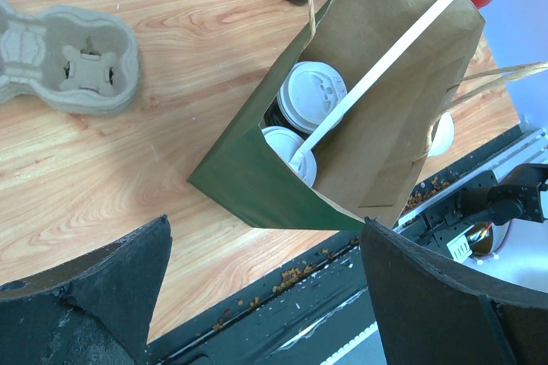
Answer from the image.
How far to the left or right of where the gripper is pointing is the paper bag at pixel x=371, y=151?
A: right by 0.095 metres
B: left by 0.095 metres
A
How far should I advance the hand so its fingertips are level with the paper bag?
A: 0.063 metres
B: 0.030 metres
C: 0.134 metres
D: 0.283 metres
C
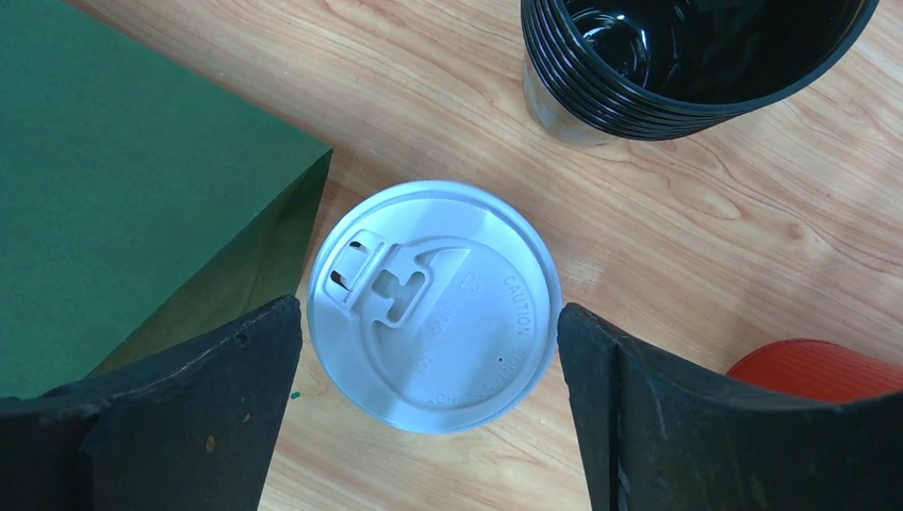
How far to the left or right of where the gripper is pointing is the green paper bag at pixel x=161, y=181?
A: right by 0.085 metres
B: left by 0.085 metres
B
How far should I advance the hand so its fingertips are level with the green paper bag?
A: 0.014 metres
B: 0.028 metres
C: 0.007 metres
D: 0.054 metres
B
